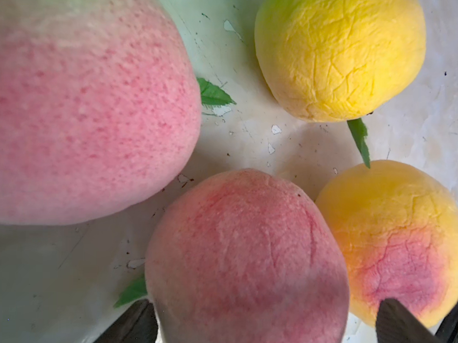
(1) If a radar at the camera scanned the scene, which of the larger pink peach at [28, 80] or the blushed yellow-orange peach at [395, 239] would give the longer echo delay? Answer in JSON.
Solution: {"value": "the blushed yellow-orange peach"}
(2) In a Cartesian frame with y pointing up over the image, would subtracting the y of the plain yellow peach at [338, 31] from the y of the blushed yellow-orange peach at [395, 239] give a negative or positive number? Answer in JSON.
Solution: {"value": "negative"}
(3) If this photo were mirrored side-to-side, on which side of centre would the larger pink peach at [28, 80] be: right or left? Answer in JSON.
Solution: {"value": "right"}
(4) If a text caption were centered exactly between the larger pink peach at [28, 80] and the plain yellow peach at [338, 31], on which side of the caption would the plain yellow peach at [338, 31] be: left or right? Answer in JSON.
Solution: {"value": "right"}
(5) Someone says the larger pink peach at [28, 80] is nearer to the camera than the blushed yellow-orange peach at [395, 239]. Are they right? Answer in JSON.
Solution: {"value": "yes"}
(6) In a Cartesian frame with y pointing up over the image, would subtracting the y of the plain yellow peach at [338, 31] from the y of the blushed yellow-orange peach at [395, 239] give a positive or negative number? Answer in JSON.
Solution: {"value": "negative"}
